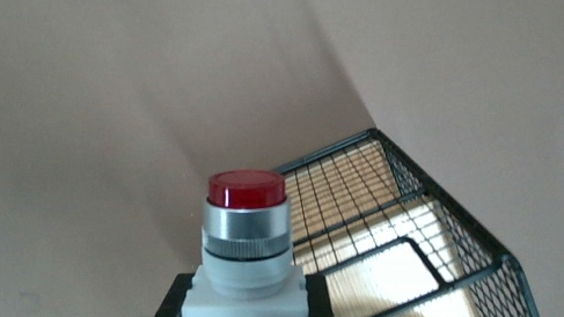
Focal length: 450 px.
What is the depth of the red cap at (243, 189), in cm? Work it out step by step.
Real size ≈ 2.2 cm
Edge pixels: (209, 189), (284, 189)
Size in the image = 284 - 209 = 75 px
Distance from the camera = focal length × real size / size in the image = 450 × 2.2 / 75 = 13.2 cm
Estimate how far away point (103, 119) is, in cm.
42.6
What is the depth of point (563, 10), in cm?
41.2
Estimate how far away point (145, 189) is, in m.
0.446
